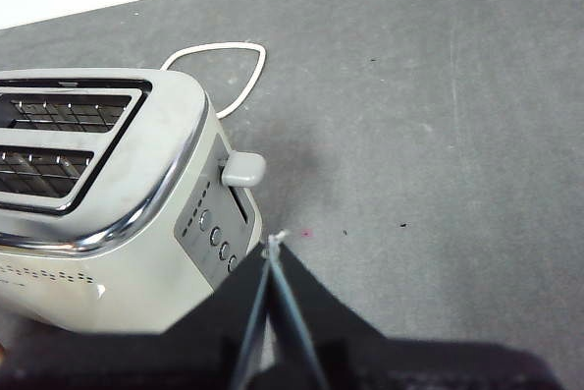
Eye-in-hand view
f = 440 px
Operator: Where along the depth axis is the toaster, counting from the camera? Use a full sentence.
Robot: The toaster lies at roughly 24.5 cm from the camera.
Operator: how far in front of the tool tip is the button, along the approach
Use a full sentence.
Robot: Looking down the gripper's axis, the fingertips are behind the button by 14.7 cm.
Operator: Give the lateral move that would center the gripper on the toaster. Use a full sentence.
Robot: Laterally, the toaster lies away from the gripper tips by 10.6 cm to the left.
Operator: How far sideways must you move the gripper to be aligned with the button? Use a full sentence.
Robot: The TCP must translate sideways to align with the button, by 4.8 cm to the left.
